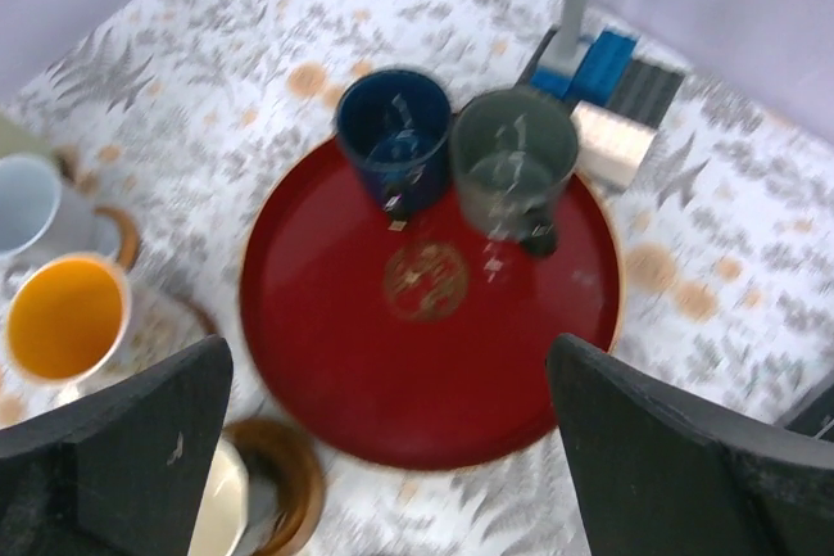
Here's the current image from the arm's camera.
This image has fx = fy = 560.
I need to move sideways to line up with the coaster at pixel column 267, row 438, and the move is 9.4 cm left.
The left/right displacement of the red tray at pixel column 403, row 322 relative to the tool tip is 1.0 cm right.
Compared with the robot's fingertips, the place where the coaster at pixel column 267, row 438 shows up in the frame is lower.
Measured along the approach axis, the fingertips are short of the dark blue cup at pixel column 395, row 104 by 31.3 cm.
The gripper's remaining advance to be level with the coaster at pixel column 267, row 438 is 9.6 cm.
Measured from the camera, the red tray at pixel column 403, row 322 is 44.6 cm away.
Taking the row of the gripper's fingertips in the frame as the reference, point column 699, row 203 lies above it.
